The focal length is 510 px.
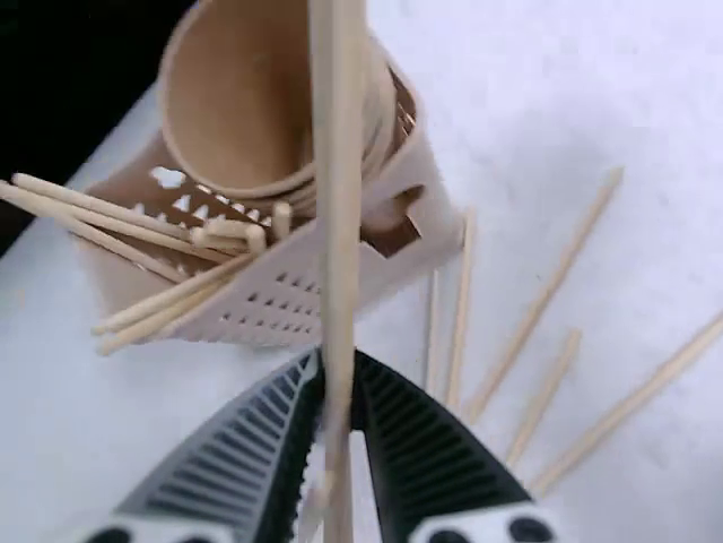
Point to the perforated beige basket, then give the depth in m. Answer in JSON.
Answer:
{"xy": [284, 306], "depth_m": 0.235}

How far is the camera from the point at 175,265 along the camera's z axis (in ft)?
0.71

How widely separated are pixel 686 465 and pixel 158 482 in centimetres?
28.4

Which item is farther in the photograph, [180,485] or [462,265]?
[462,265]

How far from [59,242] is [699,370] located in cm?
43.9

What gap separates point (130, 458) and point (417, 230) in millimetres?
269

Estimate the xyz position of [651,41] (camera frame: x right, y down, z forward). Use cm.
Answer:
(16.7, -12.4, 28.5)

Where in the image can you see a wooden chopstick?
(337,170)

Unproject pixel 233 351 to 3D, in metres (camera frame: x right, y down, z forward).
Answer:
(-0.078, 0.057, 0.344)

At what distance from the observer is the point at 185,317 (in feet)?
0.61

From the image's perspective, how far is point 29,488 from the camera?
1.281 feet

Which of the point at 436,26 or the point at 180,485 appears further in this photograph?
the point at 436,26

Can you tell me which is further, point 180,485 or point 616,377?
point 616,377

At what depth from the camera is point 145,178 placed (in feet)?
0.70

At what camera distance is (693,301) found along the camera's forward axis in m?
0.27

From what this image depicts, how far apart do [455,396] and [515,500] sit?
0.22 m

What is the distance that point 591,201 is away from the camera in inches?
11.32

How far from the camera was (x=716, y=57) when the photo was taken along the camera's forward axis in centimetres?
27.6

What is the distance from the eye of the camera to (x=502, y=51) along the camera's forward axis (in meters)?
0.30
